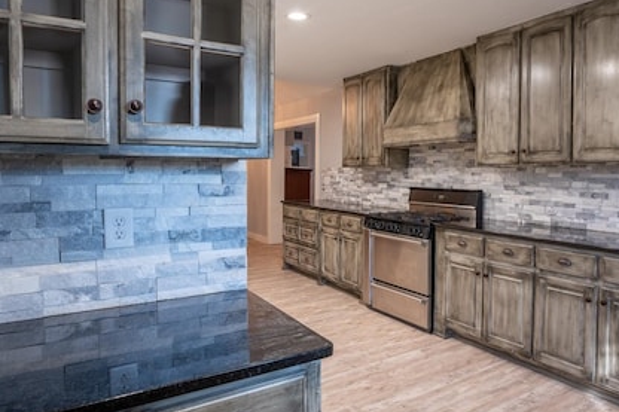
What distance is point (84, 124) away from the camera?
48.9 inches

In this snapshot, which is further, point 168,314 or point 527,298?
point 527,298

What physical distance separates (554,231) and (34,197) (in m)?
3.06

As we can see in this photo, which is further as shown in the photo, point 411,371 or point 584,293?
point 411,371

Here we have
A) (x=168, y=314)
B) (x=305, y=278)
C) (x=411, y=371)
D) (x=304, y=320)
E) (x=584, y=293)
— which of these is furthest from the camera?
(x=305, y=278)

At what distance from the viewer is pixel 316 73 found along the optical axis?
208 inches

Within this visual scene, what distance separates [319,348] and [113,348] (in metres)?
0.52

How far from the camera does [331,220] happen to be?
5.29 m

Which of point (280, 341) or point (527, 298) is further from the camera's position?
point (527, 298)

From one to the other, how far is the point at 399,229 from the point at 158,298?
273 centimetres

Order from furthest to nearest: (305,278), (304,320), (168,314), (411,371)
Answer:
(305,278) > (304,320) > (411,371) > (168,314)

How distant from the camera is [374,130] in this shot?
5.02 meters

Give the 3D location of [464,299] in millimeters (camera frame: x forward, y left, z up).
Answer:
(3455, -1219, -729)

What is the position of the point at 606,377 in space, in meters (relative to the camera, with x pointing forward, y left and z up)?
(2.54, -1.76, -1.02)

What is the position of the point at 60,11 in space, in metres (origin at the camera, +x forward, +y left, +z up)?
(1.34, 0.67, 0.54)

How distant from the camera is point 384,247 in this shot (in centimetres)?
422

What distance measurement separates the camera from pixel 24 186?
1460mm

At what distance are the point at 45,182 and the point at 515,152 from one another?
9.83 feet

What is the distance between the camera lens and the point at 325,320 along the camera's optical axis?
13.9 feet

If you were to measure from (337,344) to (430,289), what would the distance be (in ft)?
2.94

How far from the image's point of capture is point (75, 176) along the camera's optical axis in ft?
4.95

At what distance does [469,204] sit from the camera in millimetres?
3991

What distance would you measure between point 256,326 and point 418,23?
281cm
